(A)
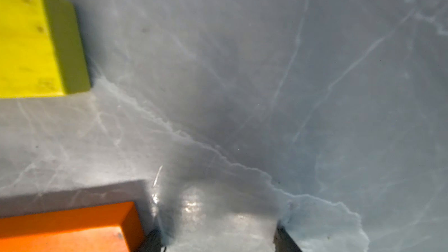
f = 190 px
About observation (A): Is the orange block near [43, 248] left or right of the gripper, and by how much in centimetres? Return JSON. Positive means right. {"right_cm": -7.7}
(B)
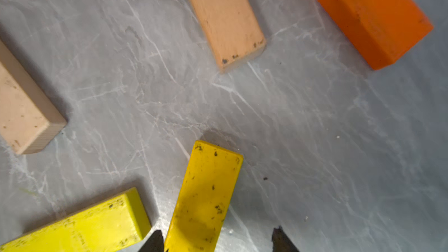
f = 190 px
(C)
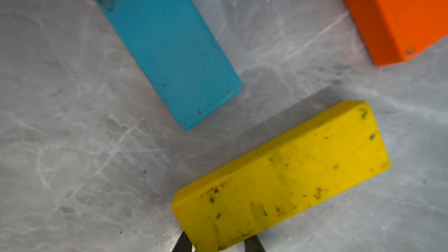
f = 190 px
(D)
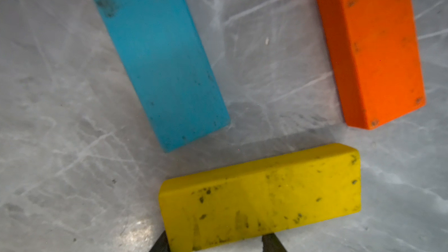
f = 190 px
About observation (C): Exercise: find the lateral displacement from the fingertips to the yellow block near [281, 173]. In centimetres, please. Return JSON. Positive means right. {"right_cm": 2.6}
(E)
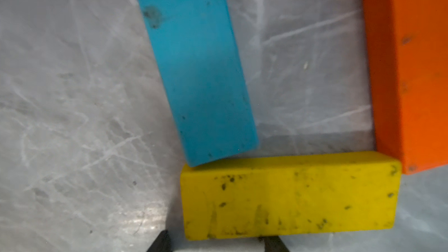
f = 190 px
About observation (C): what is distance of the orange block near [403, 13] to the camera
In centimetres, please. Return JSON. {"answer_cm": 7.0}
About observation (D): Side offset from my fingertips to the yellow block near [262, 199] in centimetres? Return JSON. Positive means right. {"right_cm": 1.8}
